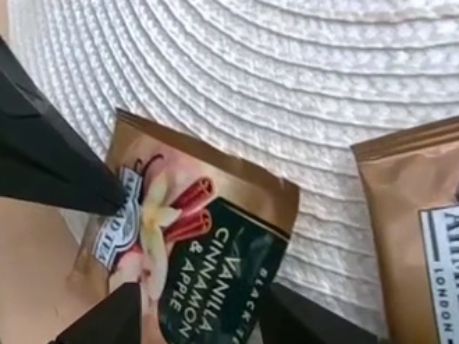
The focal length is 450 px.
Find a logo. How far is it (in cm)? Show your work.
Position in the image: (118, 230)
Endpoints: (105, 268), (140, 175)
Span in the image = √((140 − 105)² + (268 − 175)²) = 99 px
Physical span ≈ 3.1 cm
Distance from the camera = focal length × physical span ÷ span in the image = 450 × 3.1 ÷ 99 = 14.1 cm
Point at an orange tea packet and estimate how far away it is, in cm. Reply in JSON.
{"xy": [192, 241], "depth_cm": 11.5}
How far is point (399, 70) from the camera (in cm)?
8.7
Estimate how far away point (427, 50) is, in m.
0.084
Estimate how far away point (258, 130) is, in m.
0.108
